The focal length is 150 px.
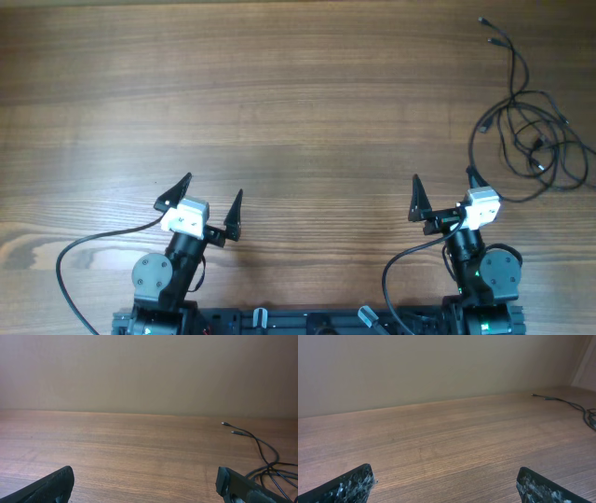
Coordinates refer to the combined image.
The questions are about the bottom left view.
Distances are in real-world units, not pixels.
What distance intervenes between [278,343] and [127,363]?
50.6cm

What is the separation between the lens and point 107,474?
13.49 inches

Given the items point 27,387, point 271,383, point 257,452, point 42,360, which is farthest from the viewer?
point 27,387

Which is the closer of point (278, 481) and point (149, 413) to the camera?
point (278, 481)

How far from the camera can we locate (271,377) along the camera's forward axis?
0.522m

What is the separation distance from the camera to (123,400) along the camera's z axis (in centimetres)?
65.1

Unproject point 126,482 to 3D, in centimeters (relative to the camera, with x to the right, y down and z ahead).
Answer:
(-4.5, 13.6, 32.3)

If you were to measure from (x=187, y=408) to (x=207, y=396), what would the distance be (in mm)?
92

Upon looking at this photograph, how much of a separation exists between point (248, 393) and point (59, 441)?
2.224ft

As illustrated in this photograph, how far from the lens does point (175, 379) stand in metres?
0.578

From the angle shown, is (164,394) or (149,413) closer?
(164,394)

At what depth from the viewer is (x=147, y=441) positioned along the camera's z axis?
45.7cm

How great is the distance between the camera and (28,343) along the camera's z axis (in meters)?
0.607

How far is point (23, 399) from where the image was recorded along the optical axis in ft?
2.390

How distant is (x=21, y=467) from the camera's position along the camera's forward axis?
0.373 m

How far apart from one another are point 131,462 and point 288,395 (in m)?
0.601

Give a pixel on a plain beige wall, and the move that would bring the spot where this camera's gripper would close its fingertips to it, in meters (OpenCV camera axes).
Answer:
(149,372), offset (0.007, -0.210, 0.489)

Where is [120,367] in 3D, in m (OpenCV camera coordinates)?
(-0.105, -0.199, 0.593)
